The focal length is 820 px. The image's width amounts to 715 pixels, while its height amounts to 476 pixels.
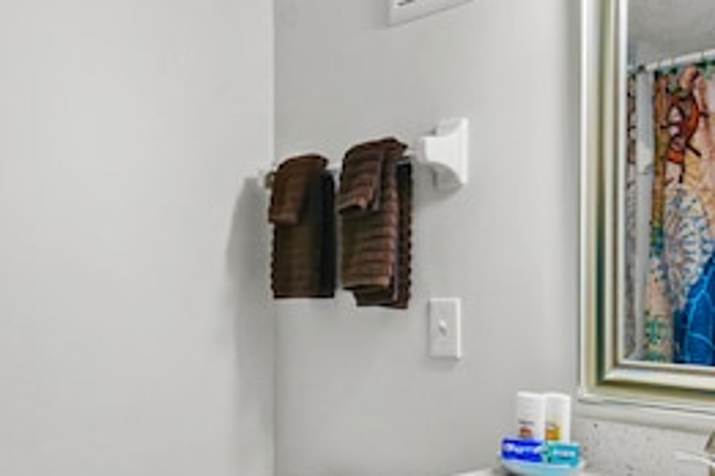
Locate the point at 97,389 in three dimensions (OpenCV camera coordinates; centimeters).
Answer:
(-56, 33, 170)

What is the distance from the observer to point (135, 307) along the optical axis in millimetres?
1778

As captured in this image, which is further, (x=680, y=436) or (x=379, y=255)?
(x=379, y=255)

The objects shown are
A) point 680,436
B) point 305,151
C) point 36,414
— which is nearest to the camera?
point 680,436

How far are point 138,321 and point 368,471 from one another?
2.00 feet

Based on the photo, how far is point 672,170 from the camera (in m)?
1.38

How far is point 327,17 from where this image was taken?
1978 millimetres

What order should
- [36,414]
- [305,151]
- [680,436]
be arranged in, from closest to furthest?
[680,436] < [36,414] < [305,151]

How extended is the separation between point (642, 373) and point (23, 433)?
1156mm

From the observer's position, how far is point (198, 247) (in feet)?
6.25

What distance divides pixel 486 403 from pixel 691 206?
0.50 meters

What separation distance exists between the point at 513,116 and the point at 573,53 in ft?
0.49

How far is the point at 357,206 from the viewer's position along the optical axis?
5.43ft

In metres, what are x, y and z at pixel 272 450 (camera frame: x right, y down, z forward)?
(-0.22, 0.54, 2.03)

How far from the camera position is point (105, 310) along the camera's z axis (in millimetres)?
1722

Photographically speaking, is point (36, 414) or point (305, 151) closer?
point (36, 414)

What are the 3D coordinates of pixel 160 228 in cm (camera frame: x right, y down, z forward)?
(-45, -2, 184)

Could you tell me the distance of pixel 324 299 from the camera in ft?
6.20

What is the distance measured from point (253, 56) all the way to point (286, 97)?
13cm

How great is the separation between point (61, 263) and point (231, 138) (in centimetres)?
55

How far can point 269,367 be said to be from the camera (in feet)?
6.66

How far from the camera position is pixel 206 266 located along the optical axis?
192cm
